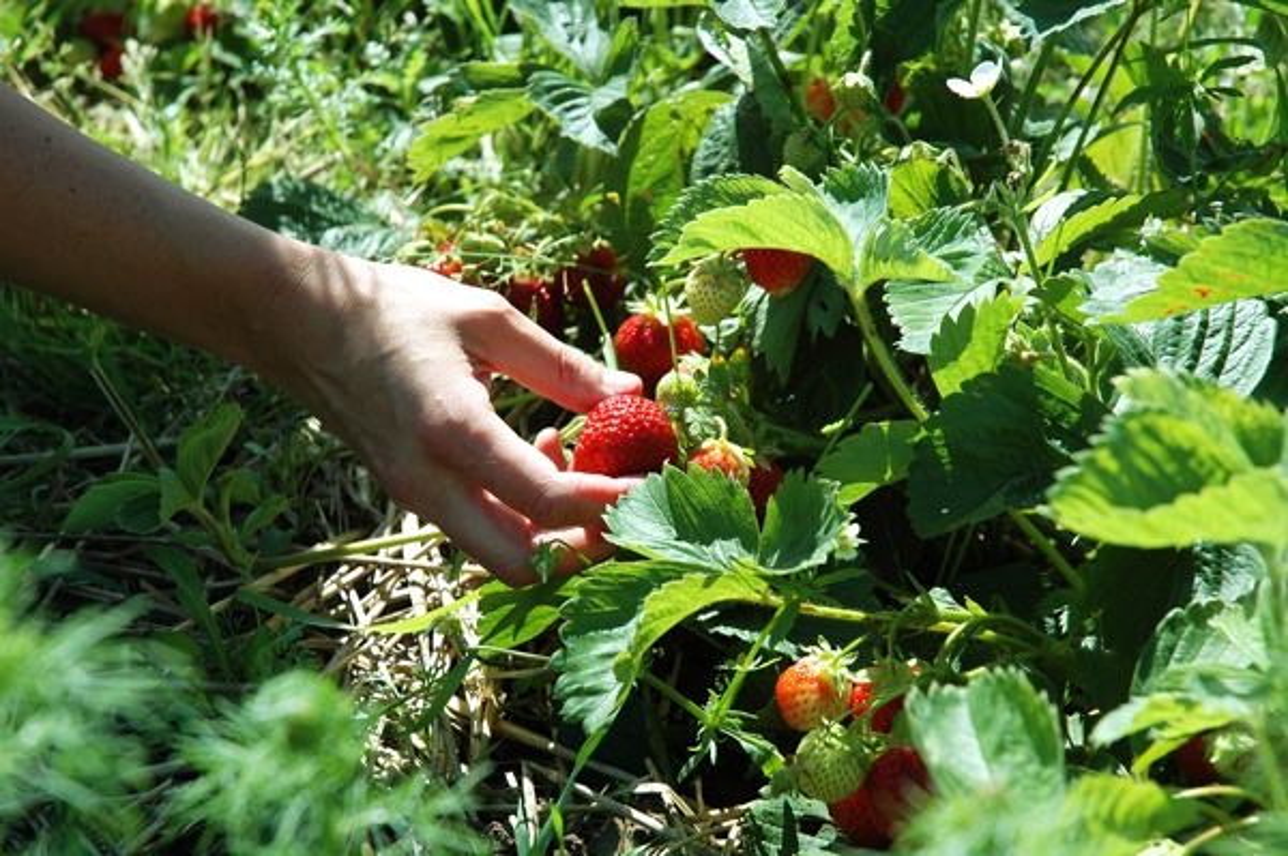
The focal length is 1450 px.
> I want to know how far the red ripe strawberry located at (625, 438) is from the green leaf located at (769, 230).
The straight-line distance between the red ripe strawberry located at (625, 438) and the green leaf located at (769, 230) is 97 millimetres.
> I'd like to know which is nearer the camera: the plant stem located at (344, 550) or the green leaf located at (769, 230).
The plant stem located at (344, 550) and the green leaf located at (769, 230) differ in depth, and the closer of them is the green leaf.
> Measured side to side, is the red ripe strawberry located at (625, 438) larger than 23 millimetres?
yes
> How much distance separates the camera from the red ripe strawberry located at (625, 438)?
The z-distance from the camera to the red ripe strawberry located at (625, 438) is 489 millimetres.
